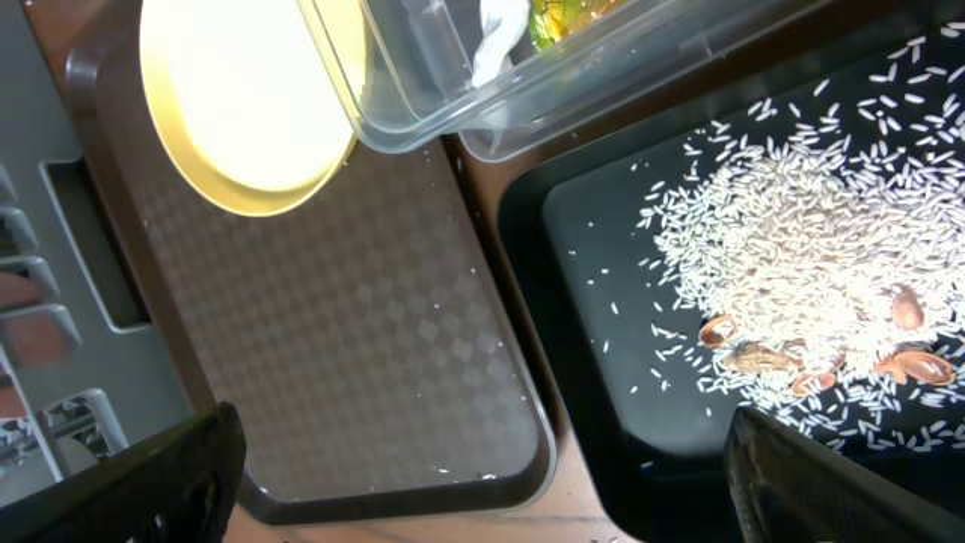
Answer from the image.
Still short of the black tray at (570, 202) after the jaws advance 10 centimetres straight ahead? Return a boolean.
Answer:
True
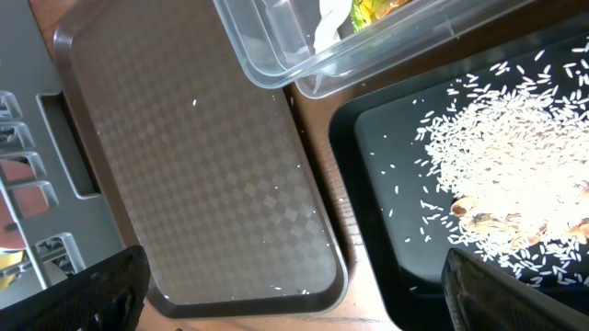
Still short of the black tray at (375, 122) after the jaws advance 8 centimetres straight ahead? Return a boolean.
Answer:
True
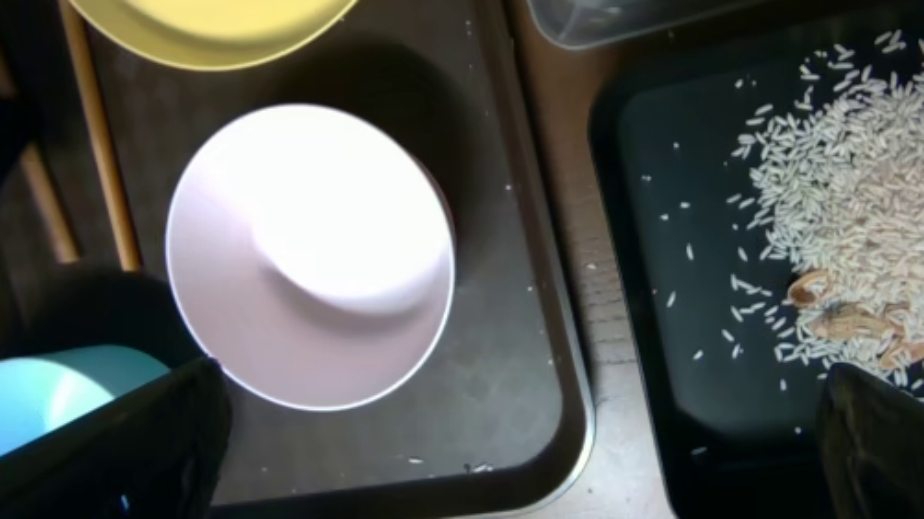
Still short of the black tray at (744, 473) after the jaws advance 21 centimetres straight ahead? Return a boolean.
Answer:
False
